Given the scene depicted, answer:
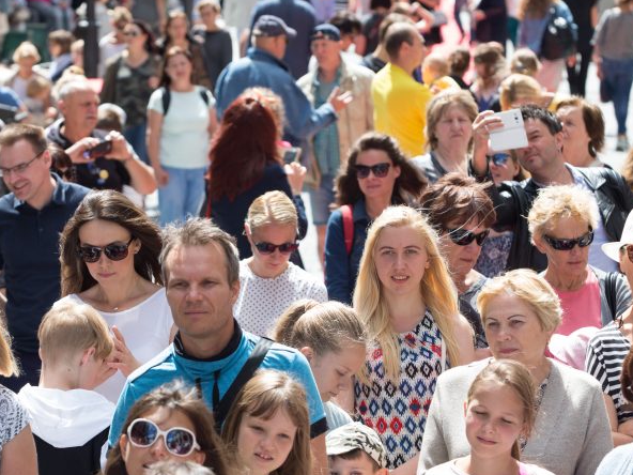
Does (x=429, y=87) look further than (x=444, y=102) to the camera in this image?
Yes

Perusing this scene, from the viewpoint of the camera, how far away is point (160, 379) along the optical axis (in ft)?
32.2

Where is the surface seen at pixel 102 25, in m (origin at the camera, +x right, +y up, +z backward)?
(-3.22, 3.19, -50.06)

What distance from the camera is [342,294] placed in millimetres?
15666

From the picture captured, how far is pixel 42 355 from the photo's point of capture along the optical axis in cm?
1236

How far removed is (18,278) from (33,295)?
0.15 meters

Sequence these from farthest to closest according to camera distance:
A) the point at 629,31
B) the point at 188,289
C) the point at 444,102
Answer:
the point at 629,31 → the point at 444,102 → the point at 188,289

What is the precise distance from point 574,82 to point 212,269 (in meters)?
32.0

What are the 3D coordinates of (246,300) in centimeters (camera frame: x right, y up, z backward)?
(-32, -28, -1507)

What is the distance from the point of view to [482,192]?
15.0 metres

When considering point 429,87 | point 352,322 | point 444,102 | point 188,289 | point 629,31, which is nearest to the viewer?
point 188,289

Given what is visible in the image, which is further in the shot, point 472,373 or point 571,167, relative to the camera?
point 571,167

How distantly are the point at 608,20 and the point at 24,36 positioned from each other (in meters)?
21.7

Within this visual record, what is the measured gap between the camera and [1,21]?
58.6 meters

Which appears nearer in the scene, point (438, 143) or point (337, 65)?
point (438, 143)

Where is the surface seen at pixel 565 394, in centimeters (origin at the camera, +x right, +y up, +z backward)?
(84, -53, -1129)

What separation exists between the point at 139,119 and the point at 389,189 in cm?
1111

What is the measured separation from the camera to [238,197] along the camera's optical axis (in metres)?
18.2

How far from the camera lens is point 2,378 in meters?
14.6

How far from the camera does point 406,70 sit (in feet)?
77.3

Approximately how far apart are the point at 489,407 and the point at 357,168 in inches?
245

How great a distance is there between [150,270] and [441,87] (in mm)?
10137

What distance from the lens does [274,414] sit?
9468 millimetres
